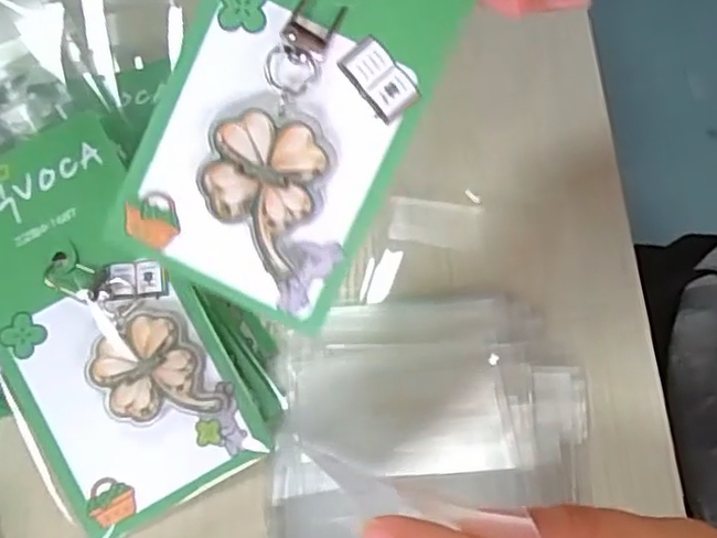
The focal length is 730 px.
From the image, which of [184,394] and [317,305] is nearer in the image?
[317,305]

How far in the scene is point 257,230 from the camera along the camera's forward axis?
7.68 inches

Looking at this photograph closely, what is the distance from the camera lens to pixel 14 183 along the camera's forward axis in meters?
0.253

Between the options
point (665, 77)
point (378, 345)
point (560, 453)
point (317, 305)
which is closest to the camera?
point (317, 305)

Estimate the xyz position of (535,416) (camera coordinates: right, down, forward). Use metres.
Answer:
(0.059, 0.049, 0.243)

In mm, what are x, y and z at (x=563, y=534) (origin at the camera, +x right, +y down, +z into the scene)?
(47, 60, 167)

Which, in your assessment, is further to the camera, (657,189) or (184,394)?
(657,189)

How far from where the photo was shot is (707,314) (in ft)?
1.299

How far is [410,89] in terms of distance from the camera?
18.5 centimetres

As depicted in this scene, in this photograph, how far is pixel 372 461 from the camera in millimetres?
242

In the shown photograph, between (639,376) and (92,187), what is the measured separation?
0.200 metres

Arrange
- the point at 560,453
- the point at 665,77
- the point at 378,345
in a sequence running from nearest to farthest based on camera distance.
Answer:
the point at 560,453 < the point at 378,345 < the point at 665,77

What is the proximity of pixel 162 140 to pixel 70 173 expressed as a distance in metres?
0.071

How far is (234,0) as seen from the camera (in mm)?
187

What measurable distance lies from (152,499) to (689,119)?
45.65 inches

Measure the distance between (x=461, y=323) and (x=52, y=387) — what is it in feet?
0.459

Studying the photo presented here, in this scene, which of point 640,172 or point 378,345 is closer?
point 378,345

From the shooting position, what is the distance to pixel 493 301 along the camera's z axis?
0.860 feet

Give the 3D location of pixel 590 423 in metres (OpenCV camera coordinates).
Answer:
(0.078, 0.052, 0.244)

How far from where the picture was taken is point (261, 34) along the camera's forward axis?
0.189m

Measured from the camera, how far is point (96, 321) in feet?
0.812

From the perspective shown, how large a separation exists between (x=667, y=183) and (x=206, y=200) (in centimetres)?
116.1
